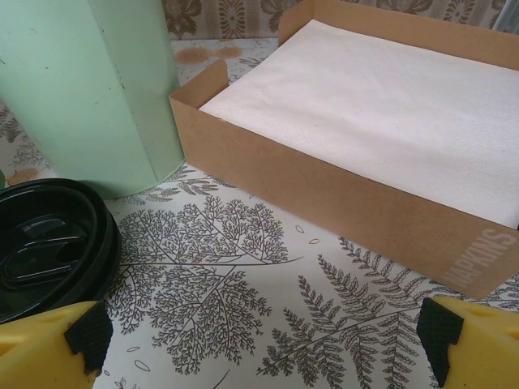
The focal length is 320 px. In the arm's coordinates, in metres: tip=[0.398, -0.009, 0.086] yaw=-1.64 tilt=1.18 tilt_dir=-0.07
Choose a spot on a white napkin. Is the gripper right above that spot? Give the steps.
White napkin: at (418, 121)
Spot straight below the gripper: (268, 375)
Offset right in the image ≈ 0.102 m
Offset up in the image ≈ 0.135 m
Image right, in the arm's axes = (cos(yaw), sin(yaw)) = (cos(-1.64), sin(-1.64)) = (-0.069, -0.998)
Image up, in the arm's axes = (-sin(yaw), cos(yaw)) = (0.998, -0.069)
Move = offset right × image right + offset up × image up = 0.102 × (-0.069, -0.998) + 0.135 × (0.998, -0.069) = (0.128, -0.111) m
Goal = tip + move = (0.398, -0.009) + (0.128, -0.111) = (0.526, -0.120) m
Length of the move = √(0.128² + (-0.111)²) = 0.169 m
Lined up (within 0.02 m)? 0.169 ≥ 0.02, so no
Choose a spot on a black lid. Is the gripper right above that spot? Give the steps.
Black lid: at (60, 238)
Spot straight below the gripper: (268, 375)
Offset right in the image ≈ -0.113 m
Offset up in the image ≈ 0.062 m
Image right, in the arm's axes = (cos(yaw), sin(yaw)) = (cos(-1.64), sin(-1.64)) = (-0.069, -0.998)
Image up, in the arm's axes = (-sin(yaw), cos(yaw)) = (0.998, -0.069)
Move = offset right × image right + offset up × image up = -0.113 × (-0.069, -0.998) + 0.062 × (0.998, -0.069) = (0.070, 0.108) m
Goal = tip + move = (0.398, -0.009) + (0.070, 0.108) = (0.468, 0.099) m
Length of the move = √(0.070² + 0.108²) = 0.129 m
Lined up (within 0.02 m)? 0.129 ≥ 0.02, so no
